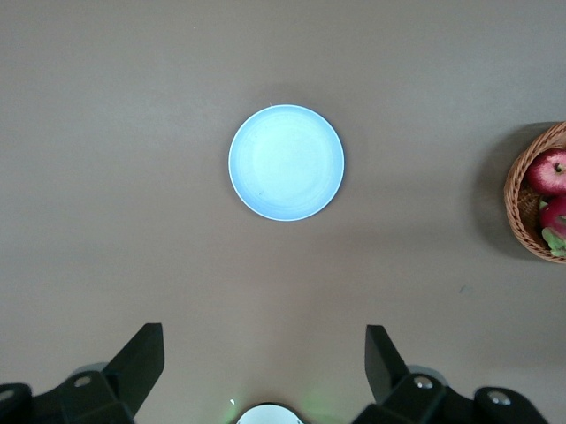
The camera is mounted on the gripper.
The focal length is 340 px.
**Question:** How much is the width of the blue plate at 286,163?
**Answer:** Around 199 millimeters.

